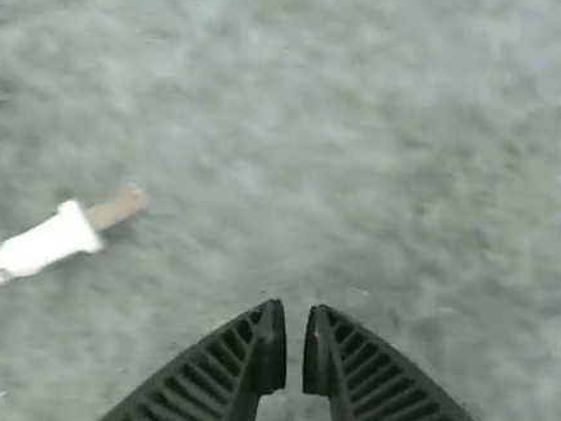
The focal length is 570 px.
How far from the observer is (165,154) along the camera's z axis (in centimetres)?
19.1

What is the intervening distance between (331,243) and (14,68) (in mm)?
122

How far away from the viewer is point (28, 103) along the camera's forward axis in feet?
0.649

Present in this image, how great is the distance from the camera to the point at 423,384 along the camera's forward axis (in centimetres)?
9.8

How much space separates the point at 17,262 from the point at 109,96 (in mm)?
67

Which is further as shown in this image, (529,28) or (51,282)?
(529,28)

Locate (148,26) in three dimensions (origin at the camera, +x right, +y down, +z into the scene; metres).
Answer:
(-0.046, -0.065, 0.212)

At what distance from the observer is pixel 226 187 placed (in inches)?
7.36

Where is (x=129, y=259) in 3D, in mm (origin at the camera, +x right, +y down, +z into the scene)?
(-45, 15, 177)

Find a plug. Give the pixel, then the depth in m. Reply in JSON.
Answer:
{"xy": [33, 248], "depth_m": 0.157}

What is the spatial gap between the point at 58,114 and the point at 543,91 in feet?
0.554

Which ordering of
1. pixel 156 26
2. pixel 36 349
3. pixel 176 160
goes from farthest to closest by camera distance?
pixel 156 26, pixel 176 160, pixel 36 349

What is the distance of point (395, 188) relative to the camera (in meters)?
0.188

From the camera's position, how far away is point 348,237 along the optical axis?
0.181m

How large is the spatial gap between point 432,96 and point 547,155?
0.147 ft

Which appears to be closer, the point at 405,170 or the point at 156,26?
the point at 405,170

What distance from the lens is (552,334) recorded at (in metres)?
0.169

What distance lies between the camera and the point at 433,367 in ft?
0.540
